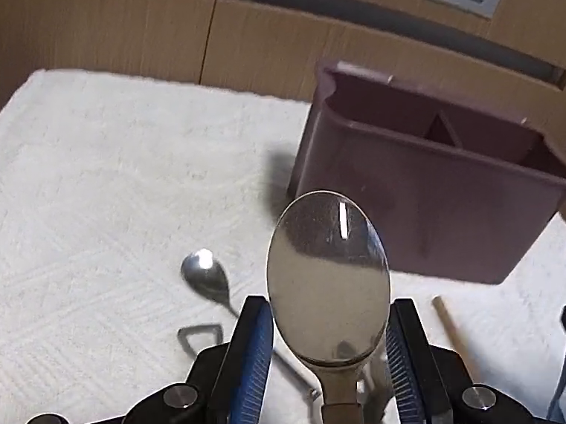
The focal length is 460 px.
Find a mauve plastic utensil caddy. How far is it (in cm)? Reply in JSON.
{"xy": [459, 187], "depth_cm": 27.4}
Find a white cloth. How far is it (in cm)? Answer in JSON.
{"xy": [46, 295], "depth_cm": 21.4}
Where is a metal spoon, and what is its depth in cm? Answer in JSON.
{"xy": [326, 264], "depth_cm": 12.3}
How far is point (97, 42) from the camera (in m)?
0.408
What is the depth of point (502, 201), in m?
0.282
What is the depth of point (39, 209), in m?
0.258
